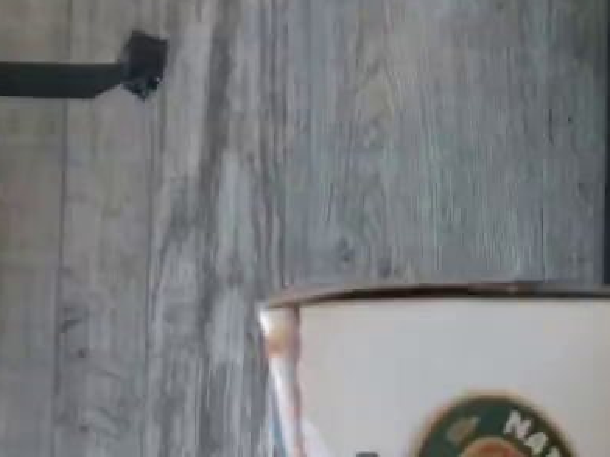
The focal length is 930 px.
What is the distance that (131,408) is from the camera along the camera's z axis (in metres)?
0.479

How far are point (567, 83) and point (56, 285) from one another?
11.17 inches

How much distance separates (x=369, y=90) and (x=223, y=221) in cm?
10.2

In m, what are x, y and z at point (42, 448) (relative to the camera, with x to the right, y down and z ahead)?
(-0.134, 0.112, 0.479)

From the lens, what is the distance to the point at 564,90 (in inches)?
19.17

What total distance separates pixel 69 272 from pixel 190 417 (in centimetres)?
9.8

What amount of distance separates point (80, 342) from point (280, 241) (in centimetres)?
11.6

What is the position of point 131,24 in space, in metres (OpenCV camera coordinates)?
(-0.092, -0.108, 0.496)

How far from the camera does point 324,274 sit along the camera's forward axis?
1.577 feet

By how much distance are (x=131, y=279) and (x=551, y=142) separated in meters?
0.228

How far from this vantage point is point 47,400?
1.578 feet

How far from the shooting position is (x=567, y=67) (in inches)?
19.20

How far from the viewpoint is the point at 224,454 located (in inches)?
18.70

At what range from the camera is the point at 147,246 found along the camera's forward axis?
0.485 metres

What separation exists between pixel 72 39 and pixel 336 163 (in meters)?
0.156

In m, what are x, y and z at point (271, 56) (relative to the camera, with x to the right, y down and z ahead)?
(-0.018, -0.090, 0.492)

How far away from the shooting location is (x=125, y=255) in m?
0.485

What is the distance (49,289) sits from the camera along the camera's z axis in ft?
1.592
